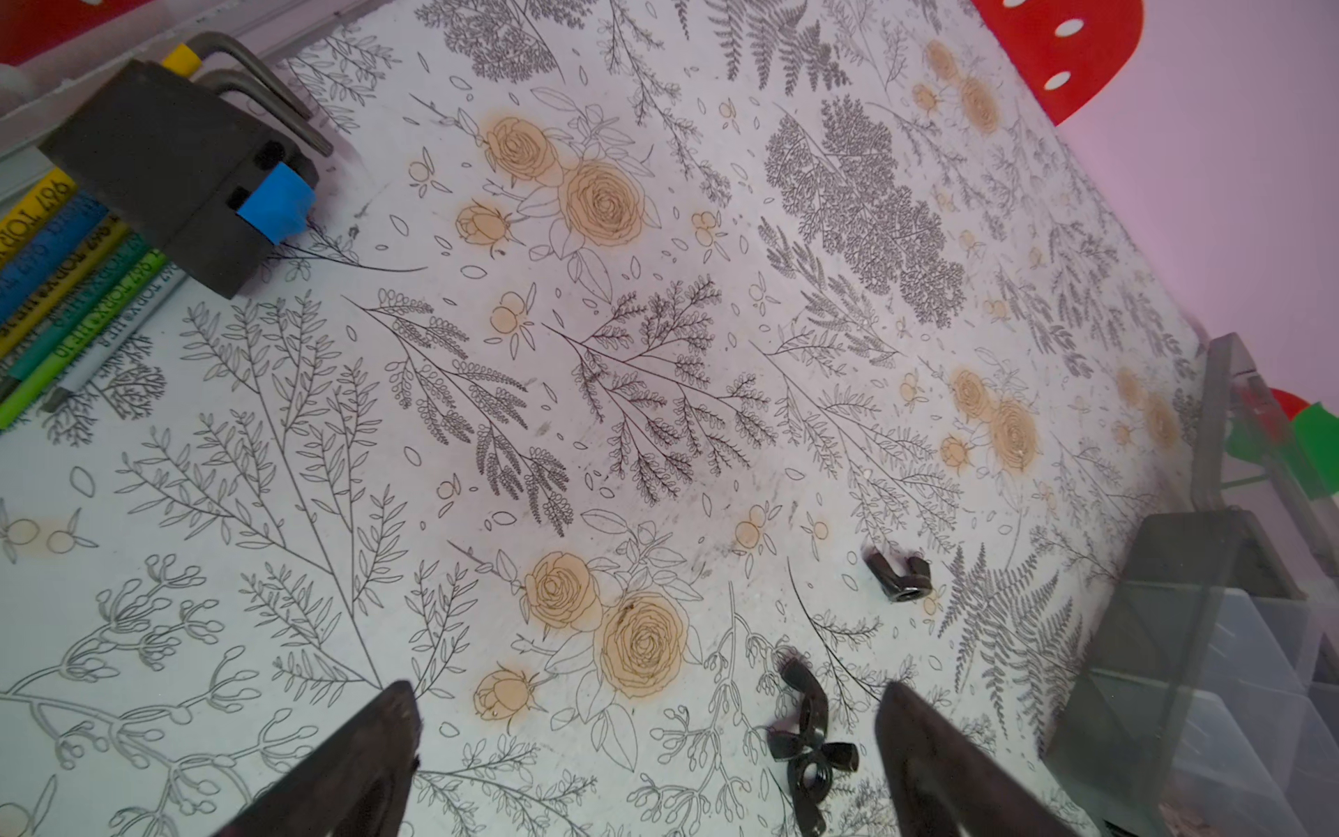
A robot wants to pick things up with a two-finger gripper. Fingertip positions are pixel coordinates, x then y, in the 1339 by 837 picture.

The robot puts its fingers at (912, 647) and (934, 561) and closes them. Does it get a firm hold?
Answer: No

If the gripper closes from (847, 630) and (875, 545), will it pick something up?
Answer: No

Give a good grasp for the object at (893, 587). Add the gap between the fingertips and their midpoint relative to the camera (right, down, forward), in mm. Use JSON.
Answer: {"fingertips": [[877, 619], [899, 543]], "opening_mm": 39, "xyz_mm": [122, 68, 240]}

